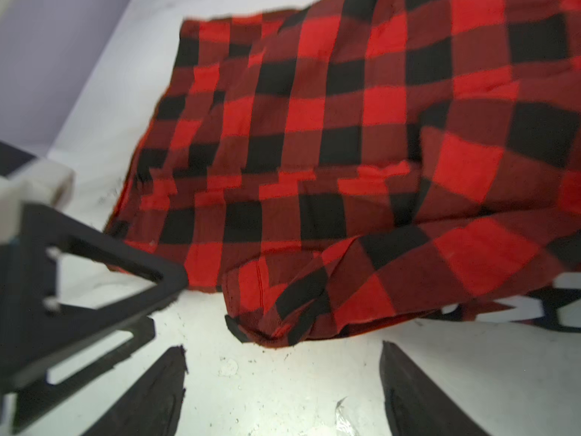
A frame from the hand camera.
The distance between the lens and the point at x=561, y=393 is 166 millimetres.
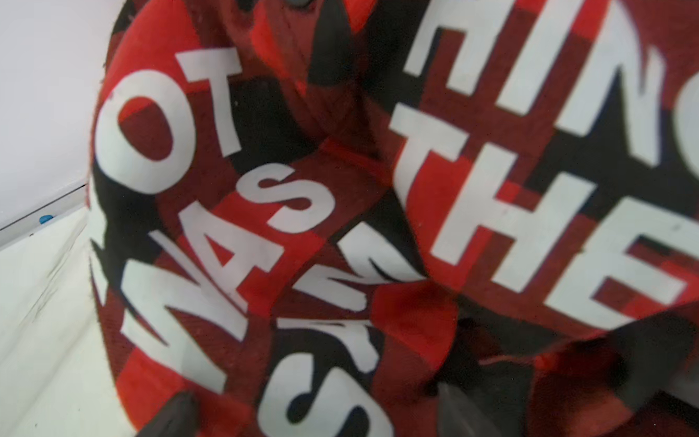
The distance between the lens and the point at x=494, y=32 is 97 millimetres.
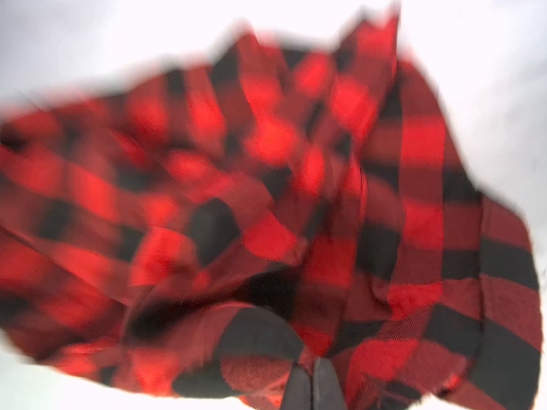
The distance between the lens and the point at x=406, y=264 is 232 millimetres.
